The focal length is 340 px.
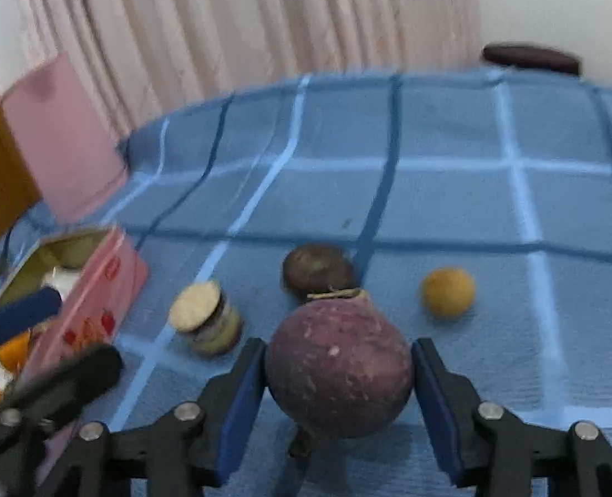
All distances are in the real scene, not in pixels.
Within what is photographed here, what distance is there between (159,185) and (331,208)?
0.813ft

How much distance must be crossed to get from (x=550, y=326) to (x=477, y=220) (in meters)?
0.092

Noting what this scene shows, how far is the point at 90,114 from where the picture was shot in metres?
0.377

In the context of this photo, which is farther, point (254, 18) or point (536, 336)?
point (254, 18)

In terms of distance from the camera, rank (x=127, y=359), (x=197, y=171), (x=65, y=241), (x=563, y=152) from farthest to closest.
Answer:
(x=197, y=171)
(x=65, y=241)
(x=563, y=152)
(x=127, y=359)

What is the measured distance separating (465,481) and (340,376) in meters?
0.044

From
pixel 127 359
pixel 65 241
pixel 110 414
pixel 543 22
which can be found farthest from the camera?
pixel 543 22

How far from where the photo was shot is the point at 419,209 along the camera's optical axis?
0.730 feet

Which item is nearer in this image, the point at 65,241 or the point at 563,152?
the point at 563,152

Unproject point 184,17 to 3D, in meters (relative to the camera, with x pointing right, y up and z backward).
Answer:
(-0.425, 0.775, -0.897)

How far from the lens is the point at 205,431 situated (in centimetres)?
7.1

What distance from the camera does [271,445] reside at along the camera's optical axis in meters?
0.129

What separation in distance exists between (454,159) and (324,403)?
23.5 centimetres

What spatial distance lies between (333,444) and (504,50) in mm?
2084

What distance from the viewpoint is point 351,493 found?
10.5cm

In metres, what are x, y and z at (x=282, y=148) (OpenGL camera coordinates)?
(-0.024, 0.101, -0.333)

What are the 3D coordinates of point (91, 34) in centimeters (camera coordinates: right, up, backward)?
(-66.9, 65.0, -72.1)

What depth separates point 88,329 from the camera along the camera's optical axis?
7.24 inches

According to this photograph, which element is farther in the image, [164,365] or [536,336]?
[164,365]

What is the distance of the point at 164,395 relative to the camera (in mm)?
159

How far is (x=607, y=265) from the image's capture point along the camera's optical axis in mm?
141

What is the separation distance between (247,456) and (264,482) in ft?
0.049

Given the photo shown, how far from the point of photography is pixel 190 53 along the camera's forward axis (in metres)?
0.960
